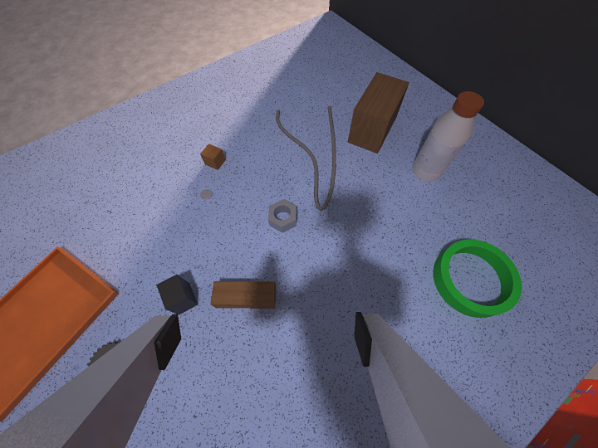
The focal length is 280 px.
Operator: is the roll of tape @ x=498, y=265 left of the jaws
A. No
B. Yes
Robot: A. No
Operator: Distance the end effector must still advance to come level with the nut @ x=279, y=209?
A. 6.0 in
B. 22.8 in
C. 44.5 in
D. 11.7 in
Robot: D. 11.7 in
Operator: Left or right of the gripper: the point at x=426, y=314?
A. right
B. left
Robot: A. right
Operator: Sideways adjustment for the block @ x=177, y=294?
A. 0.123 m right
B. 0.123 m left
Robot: B. 0.123 m left
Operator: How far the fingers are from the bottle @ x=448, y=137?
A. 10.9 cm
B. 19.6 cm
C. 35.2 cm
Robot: C. 35.2 cm
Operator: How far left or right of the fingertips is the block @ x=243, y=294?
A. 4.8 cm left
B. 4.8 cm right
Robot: A. 4.8 cm left
